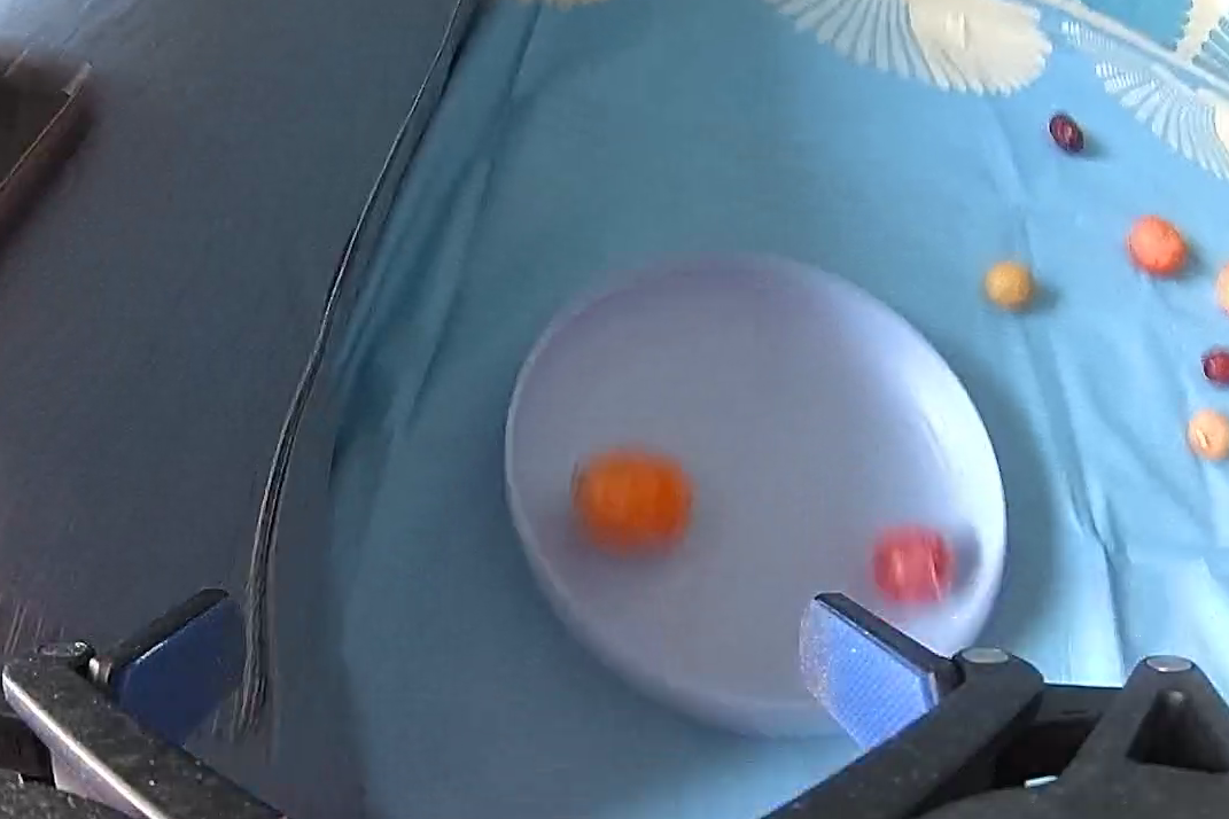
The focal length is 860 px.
Viewing this photo upside down, on which side of the red round fruit at (912, 561) does the plastic-wrapped orange mandarin at (632, 499) appear: right or left?
right
If a visual-servo error is the red round fruit at (912, 561)'s pixel position minus the plastic-wrapped orange mandarin at (632, 499)'s, does the x part of that error point left or right?
right
